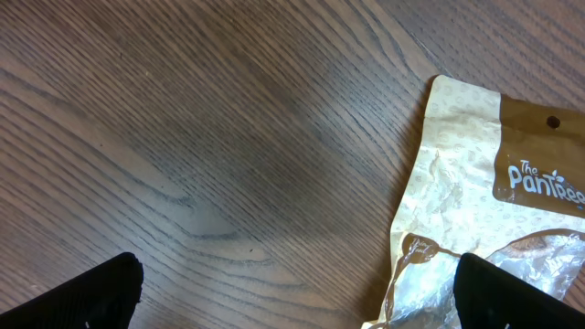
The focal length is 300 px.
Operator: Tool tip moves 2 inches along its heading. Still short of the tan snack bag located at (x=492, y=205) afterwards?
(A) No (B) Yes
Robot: B
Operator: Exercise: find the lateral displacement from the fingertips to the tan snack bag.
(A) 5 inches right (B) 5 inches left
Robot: A
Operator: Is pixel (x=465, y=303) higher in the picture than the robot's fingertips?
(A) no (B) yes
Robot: A
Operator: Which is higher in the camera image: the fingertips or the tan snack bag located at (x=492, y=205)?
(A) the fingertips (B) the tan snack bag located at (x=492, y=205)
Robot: B
